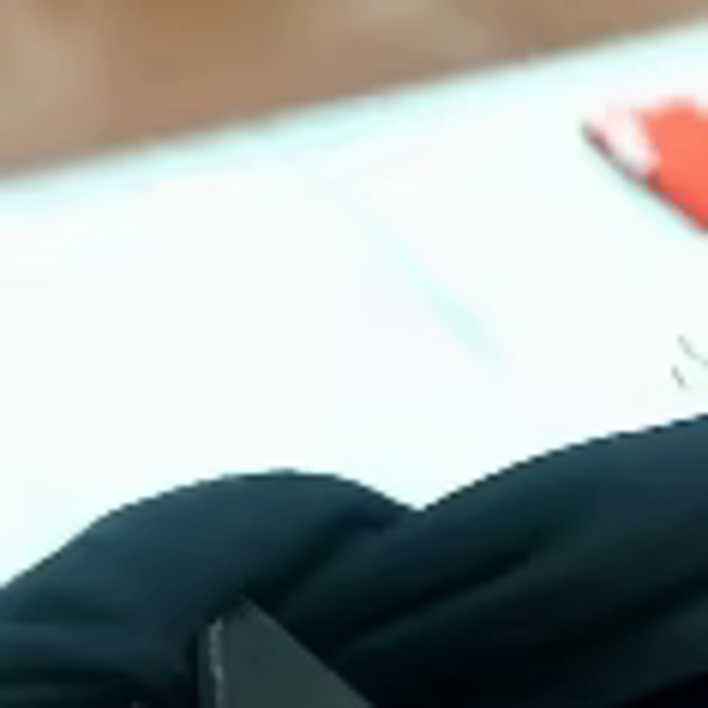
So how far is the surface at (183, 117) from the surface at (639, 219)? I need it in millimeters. 422 mm.
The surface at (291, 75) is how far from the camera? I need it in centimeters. 118.2 cm.
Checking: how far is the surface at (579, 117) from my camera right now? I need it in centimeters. 138.0 cm.
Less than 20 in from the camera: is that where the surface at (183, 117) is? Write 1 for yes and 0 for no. 0
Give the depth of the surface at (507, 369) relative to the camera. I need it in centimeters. 106.9 cm.
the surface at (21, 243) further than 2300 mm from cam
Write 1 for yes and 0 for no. 0
